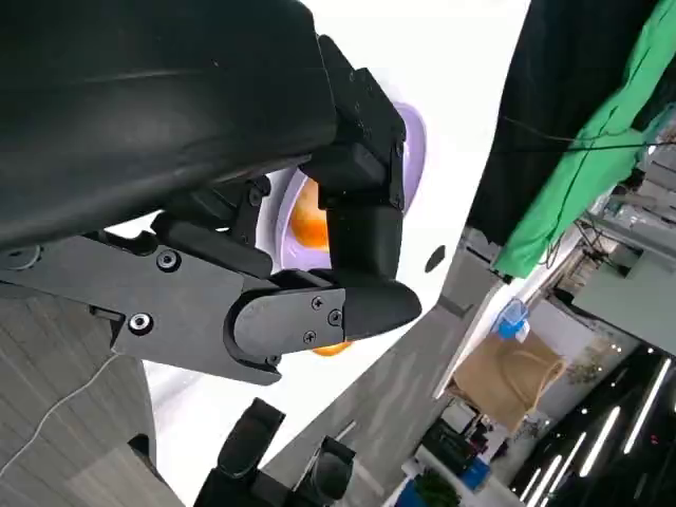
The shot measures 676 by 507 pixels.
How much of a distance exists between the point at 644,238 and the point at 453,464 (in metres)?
5.392

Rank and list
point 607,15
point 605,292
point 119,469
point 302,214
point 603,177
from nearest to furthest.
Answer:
point 302,214
point 607,15
point 603,177
point 605,292
point 119,469

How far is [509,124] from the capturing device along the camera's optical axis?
2.513 ft

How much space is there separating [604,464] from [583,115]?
17.379ft

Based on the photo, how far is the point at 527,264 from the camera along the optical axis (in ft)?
2.999

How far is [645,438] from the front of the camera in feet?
14.029

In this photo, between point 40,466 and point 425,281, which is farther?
point 40,466

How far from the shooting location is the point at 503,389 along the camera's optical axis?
1.293 m

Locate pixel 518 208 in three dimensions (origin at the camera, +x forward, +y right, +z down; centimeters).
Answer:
(85.6, 36.0, -9.7)

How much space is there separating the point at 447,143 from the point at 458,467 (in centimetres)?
620.1

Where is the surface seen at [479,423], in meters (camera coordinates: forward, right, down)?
(5.831, 1.906, 2.375)

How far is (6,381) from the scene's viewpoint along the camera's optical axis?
1091mm

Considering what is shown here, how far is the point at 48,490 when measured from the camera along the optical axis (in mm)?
1433

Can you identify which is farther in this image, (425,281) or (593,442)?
(593,442)

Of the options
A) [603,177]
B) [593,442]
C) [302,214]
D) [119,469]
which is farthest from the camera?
[593,442]

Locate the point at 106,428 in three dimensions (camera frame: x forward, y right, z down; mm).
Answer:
(1473, -850, 623)

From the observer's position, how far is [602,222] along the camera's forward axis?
1327 mm

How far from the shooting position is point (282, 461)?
2.836 m

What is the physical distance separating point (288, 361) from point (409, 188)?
259 millimetres

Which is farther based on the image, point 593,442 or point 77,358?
point 593,442

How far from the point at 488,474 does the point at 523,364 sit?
5175 mm

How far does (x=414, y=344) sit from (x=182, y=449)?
3.233 meters

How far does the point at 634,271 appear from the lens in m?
1.243
